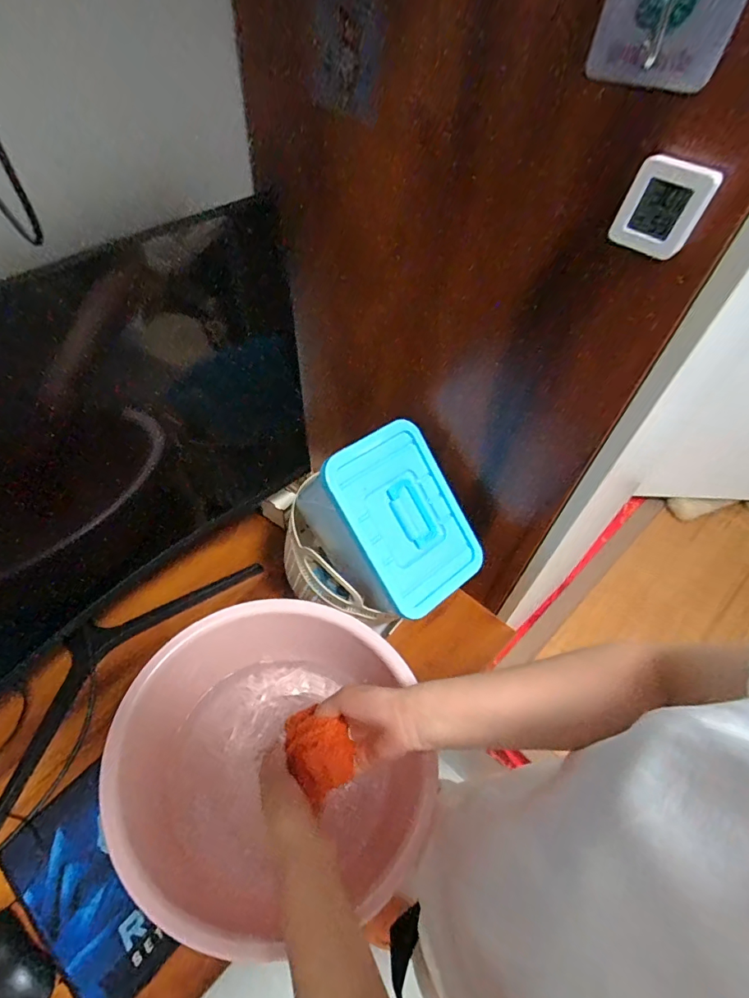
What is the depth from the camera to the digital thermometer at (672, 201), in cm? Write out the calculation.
Opposite edges: (689, 162), (641, 255)
Actual span across the line of sight ≈ 6.7 cm
Span in pixels = √((689 − 641)² + (255 − 162)²) = 105 px
Focal length ≈ 460 px
Depth = focal length × actual span ÷ span in pixels = 460 × 6.7 ÷ 105 = 29.4 cm
